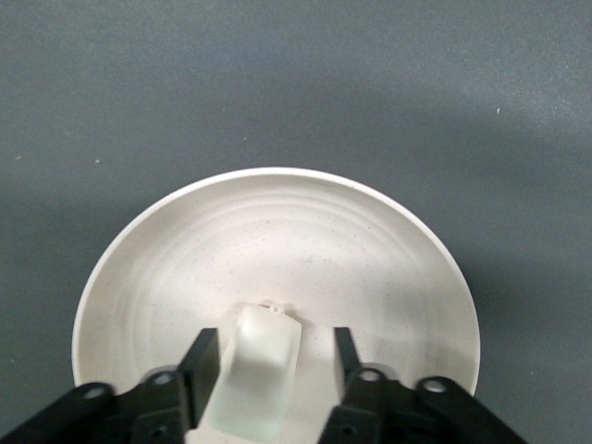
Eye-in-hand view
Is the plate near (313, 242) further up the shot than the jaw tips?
Yes
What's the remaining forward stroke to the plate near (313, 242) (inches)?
About 1.0 in
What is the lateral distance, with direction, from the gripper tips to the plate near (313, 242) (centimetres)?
1.8 cm to the right
